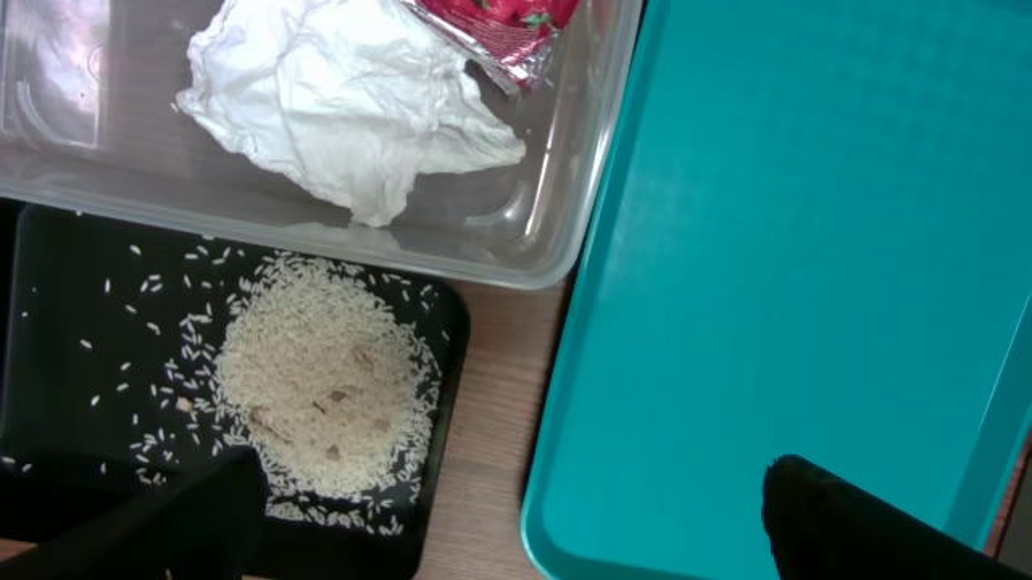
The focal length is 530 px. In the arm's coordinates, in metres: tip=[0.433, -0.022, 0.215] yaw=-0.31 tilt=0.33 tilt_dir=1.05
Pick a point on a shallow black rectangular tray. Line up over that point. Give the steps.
Shallow black rectangular tray: at (62, 435)
Going straight down, the gripper lands at: (490, 297)
Error right in the image ≈ -0.255 m
Error up in the image ≈ -0.083 m
Image right, in the arm's axes = (cos(yaw), sin(yaw)) = (cos(-0.31), sin(-0.31)) = (0.952, -0.305)
Image up, in the arm's axes = (-sin(yaw), cos(yaw)) = (0.305, 0.952)
Move = error right * image right + error up * image up = -0.255 * (0.952, -0.305) + (-0.083) * (0.305, 0.952) = (-0.268, -0.001) m
New position = tip + move = (0.433, -0.022) + (-0.268, -0.001) = (0.165, -0.023) m
Distance to move = sqrt((-0.268)^2 + (-0.001)^2) = 0.268 m
Lined up to begin with (within 0.02 m)? 0.268 >= 0.02, so no
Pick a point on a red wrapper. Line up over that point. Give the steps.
Red wrapper: at (503, 29)
Going straight down, the gripper lands at: (490, 297)
Error right in the image ≈ 0.007 m
Error up in the image ≈ 0.140 m
Image right, in the arm's axes = (cos(yaw), sin(yaw)) = (cos(-0.31), sin(-0.31)) = (0.952, -0.305)
Image up, in the arm's axes = (-sin(yaw), cos(yaw)) = (0.305, 0.952)
Move = error right * image right + error up * image up = 0.007 * (0.952, -0.305) + 0.140 * (0.305, 0.952) = (0.049, 0.131) m
New position = tip + move = (0.433, -0.022) + (0.049, 0.131) = (0.482, 0.109) m
Distance to move = sqrt(0.049^2 + 0.131^2) = 0.140 m
Lined up to begin with (within 0.02 m)? 0.140 >= 0.02, so no
